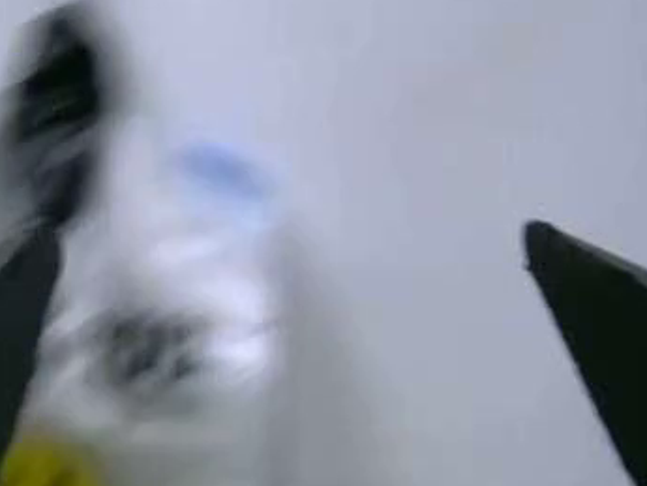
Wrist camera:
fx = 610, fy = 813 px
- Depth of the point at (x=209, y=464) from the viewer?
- 0.371 m.
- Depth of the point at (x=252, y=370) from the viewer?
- 0.385 m.
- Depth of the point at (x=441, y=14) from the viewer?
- 0.511 m.
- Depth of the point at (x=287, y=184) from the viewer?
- 0.487 m.
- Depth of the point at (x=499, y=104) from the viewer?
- 0.513 m.
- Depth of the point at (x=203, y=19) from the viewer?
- 0.498 m.
